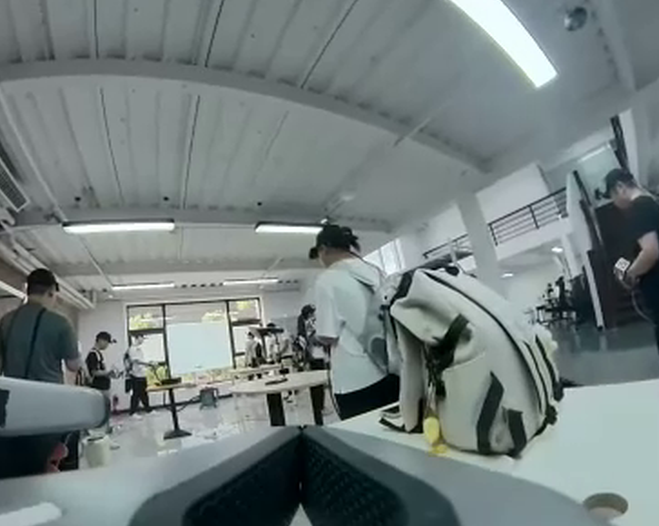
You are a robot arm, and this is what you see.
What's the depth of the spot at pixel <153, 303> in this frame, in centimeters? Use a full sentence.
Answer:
In this image, the depth of the spot at pixel <153, 303> is roughly 424 cm.
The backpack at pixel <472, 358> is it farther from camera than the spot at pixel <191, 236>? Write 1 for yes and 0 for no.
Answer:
0
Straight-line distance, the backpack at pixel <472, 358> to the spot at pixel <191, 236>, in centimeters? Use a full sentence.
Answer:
The actual distance between the backpack at pixel <472, 358> and the spot at pixel <191, 236> is close to 416 cm.
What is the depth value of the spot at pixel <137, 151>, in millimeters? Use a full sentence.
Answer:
The depth of the spot at pixel <137, 151> is 2099 mm.
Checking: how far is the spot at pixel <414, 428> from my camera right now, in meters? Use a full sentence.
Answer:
The camera is separated from the spot at pixel <414, 428> by 0.58 m.
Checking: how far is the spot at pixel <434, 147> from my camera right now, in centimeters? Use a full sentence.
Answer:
The spot at pixel <434, 147> has a depth from the camera of 272 cm.
